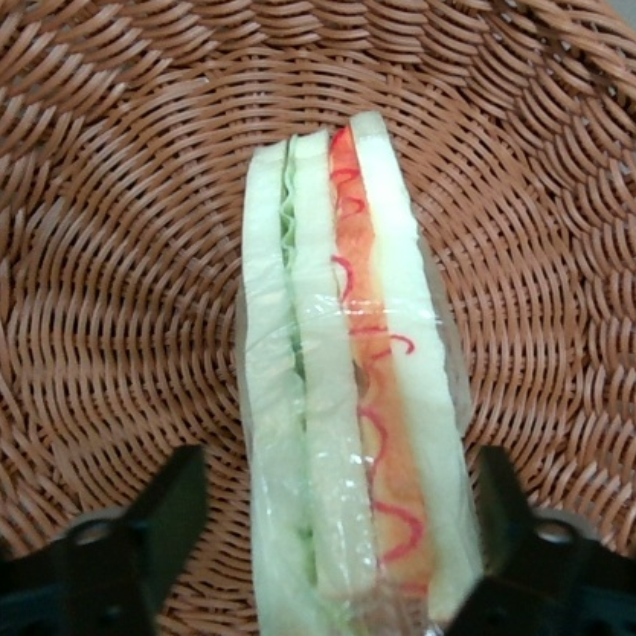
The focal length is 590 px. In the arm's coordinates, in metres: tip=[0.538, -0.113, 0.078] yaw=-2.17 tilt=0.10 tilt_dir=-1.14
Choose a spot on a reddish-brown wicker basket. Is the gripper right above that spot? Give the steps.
Reddish-brown wicker basket: at (83, 209)
Where the gripper would land: (346, 467)
Gap right in the image ≈ -0.097 m
Gap up in the image ≈ 0.074 m
Image right, in the arm's axes = (cos(yaw), sin(yaw)) = (cos(-2.17), sin(-2.17)) = (-0.564, -0.826)
Image up, in the arm's axes = (-sin(yaw), cos(yaw)) = (0.826, -0.564)
Move = gap right × image right + gap up × image up = -0.097 × (-0.564, -0.826) + 0.074 × (0.826, -0.564) = (0.116, 0.038) m
Target = tip + move = (0.538, -0.113) + (0.116, 0.038) = (0.654, -0.075) m
Length of the move = √(0.116² + 0.038²) = 0.122 m
Lined up (within 0.02 m)? 0.122 ≥ 0.02, so no
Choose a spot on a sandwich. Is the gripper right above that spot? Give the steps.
Sandwich: at (348, 392)
Where the gripper would land: (346, 467)
Gap right in the image ≈ 0.001 m
Gap up in the image ≈ 0.029 m
Image right, in the arm's axes = (cos(yaw), sin(yaw)) = (cos(-2.17), sin(-2.17)) = (-0.564, -0.826)
Image up, in the arm's axes = (-sin(yaw), cos(yaw)) = (0.826, -0.564)
Move = gap right × image right + gap up × image up = 0.001 × (-0.564, -0.826) + 0.029 × (0.826, -0.564) = (0.023, -0.017) m
Target = tip + move = (0.538, -0.113) + (0.023, -0.017) = (0.561, -0.130) m
Length of the move = √(0.023² + (-0.017)²) = 0.029 m
Lined up (within 0.02 m)? 0.029 ≥ 0.02, so no
